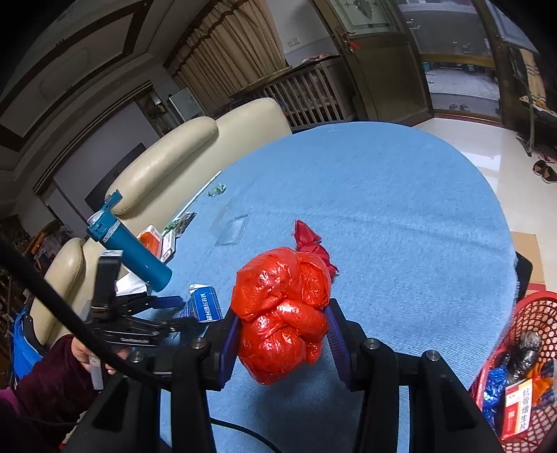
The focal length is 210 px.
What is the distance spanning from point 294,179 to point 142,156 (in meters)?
0.58

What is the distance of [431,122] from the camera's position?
1.53 meters

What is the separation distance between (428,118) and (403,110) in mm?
401

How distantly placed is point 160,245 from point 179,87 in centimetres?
495.0

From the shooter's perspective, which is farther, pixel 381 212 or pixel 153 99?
pixel 153 99

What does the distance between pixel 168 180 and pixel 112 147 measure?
13.582ft

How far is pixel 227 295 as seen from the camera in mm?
309

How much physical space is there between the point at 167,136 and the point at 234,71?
119.98 inches

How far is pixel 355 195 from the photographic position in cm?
32.9

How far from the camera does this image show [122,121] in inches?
114.29

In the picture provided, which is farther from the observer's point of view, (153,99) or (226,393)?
(153,99)

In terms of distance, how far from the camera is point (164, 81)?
123.45 inches

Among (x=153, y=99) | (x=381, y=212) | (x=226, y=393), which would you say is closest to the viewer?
(x=226, y=393)

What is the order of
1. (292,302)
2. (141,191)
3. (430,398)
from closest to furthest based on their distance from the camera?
(430,398) < (292,302) < (141,191)

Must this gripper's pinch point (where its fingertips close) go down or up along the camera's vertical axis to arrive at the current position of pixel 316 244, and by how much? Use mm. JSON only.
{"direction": "up", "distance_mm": 38}

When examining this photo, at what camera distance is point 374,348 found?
6.9 centimetres

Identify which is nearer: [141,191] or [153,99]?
[141,191]

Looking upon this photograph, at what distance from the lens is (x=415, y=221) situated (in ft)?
0.80

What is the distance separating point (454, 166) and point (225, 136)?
0.80 meters

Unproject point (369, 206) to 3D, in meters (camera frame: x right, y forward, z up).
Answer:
(0.132, 0.299, 0.058)

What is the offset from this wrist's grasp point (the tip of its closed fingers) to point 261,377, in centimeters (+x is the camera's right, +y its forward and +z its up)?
(-1.2, -3.3, -3.2)

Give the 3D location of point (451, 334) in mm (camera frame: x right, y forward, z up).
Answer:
(158, 139, -83)

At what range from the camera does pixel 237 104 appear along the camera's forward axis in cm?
258.7

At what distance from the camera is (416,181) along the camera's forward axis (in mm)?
288

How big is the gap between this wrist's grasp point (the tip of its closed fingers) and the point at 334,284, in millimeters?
128

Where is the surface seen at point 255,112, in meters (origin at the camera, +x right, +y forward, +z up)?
(-0.123, 0.831, 0.601)

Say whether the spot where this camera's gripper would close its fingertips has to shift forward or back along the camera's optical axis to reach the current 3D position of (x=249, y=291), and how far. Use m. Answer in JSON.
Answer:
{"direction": "back", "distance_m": 0.030}
